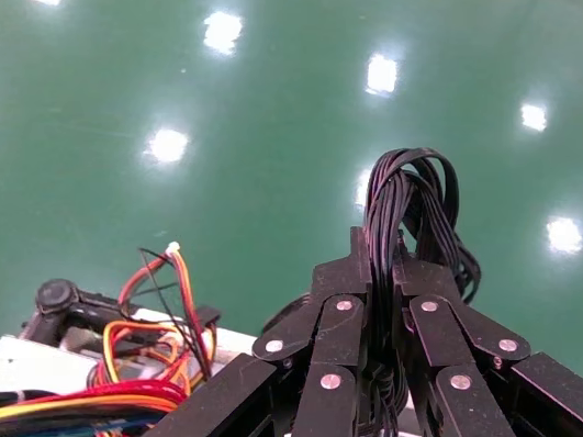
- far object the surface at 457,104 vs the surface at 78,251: The surface at 457,104.
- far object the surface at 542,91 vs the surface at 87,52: The surface at 542,91.
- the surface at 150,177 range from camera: 1.65 m.
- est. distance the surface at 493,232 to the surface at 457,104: 0.74 m.
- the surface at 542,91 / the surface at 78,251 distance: 2.33 m.
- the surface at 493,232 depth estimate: 1.78 m.
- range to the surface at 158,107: 1.85 m.
